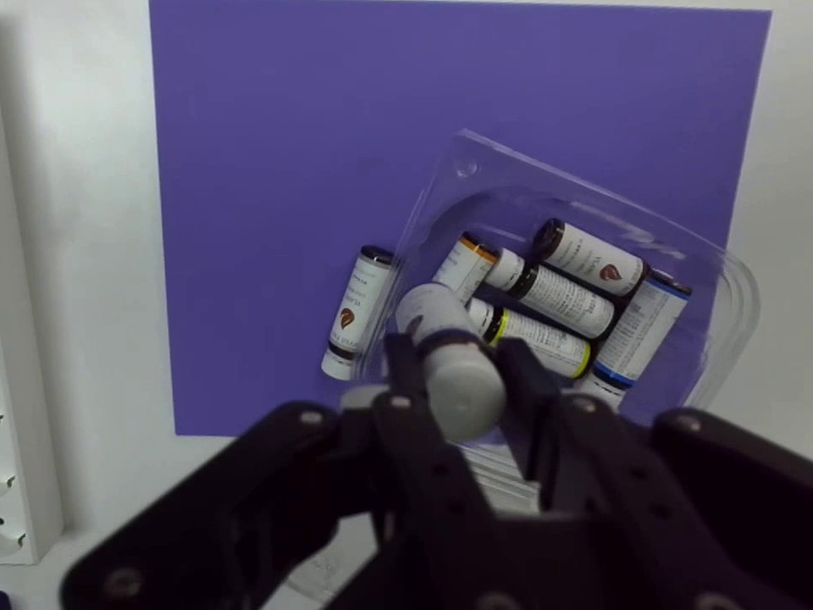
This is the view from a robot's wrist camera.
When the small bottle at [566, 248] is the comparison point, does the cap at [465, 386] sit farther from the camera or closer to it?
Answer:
closer
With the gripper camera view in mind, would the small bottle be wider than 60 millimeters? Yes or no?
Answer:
no
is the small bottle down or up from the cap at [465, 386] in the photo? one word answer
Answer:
up
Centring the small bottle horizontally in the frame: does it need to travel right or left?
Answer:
left
